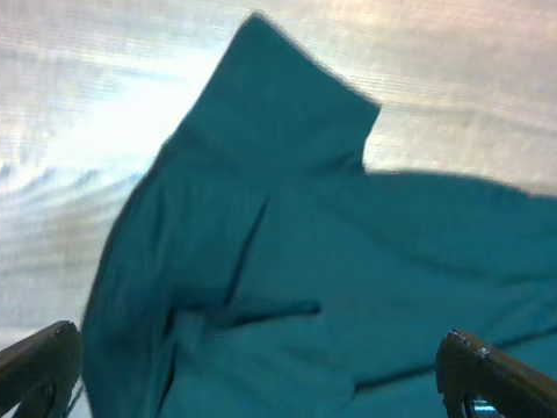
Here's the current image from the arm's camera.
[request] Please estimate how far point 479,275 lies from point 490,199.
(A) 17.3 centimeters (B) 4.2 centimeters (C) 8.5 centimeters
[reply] C
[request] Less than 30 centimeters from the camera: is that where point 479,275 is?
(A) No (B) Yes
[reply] A
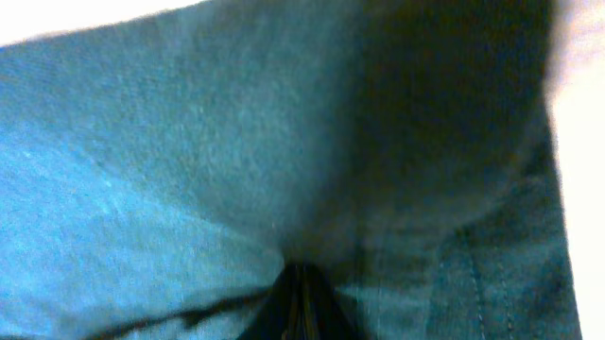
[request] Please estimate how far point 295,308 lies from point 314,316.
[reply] 0.8 centimeters
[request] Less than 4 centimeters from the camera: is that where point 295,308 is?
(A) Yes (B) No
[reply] B
